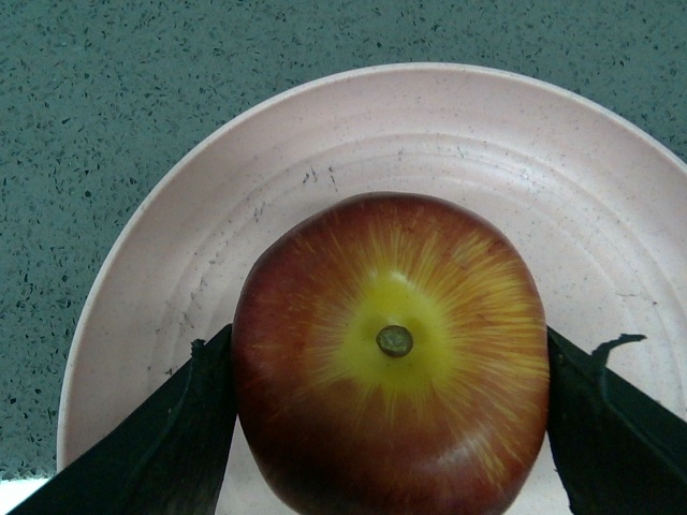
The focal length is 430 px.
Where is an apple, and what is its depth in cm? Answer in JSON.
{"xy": [390, 356], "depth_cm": 8.1}
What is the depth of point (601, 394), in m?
0.07
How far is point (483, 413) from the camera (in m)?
0.08
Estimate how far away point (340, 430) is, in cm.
7.7
